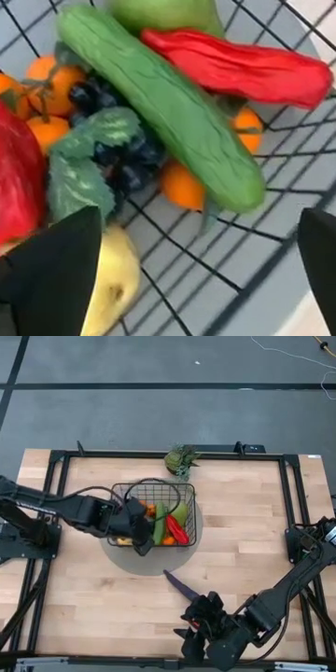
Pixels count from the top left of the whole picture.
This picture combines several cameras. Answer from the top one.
- Depth-wise, which is further back, the surface at (146, 75) or the surface at (244, 237)?
= surface at (244, 237)
- From where this photo was taken, how far away is the surface at (120, 327)? Give it in meters. No need to be exact.
= 0.27
- distance from camera to the surface at (71, 65)? Give it in meters. No need to be exact.
= 0.27
- Looking at this photo, what's the depth of the surface at (61, 232)? Give it in meters. No need to be exact.
= 0.09
- Depth of the surface at (80, 93) from the viewer? Give it in meters. No need to be exact.
= 0.26
- Does the surface at (302, 190) sit beyond the 0.4 meters mark from the camera?
= no
